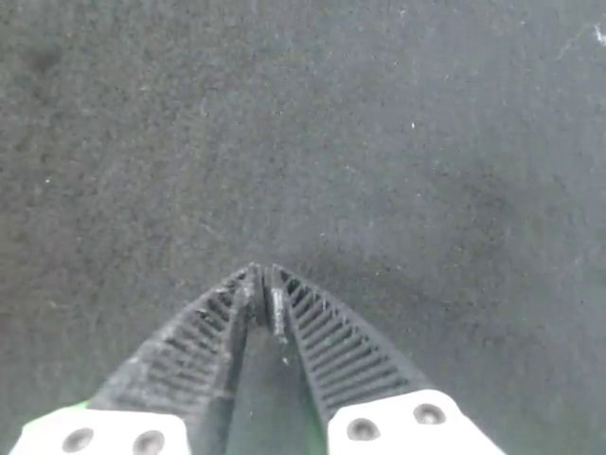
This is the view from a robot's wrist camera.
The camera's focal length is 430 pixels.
Going straight from the black cloth @ (379, 143) to the surface at (493, 227) covers 56 millimetres.
From the look of it, the black cloth @ (379, 143) is 167 millimetres from the camera.
distance from the surface at (175, 113) to the surface at (378, 245) is roughly 87 millimetres
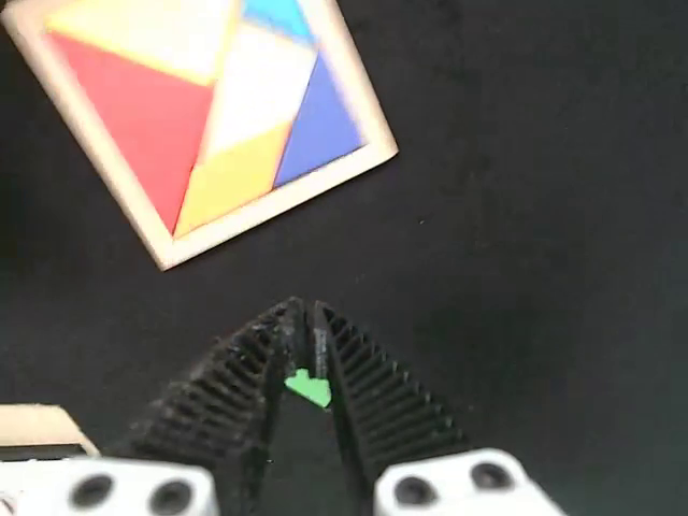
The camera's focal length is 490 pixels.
Going straight from the tray @ (269, 215) to the surface at (284, 32) covers 79 millimetres.
From the look of it, the tray @ (269, 215) is 226 millimetres from the camera.
distance from the surface at (490, 412) to the surface at (397, 244) is roughly 116 millimetres
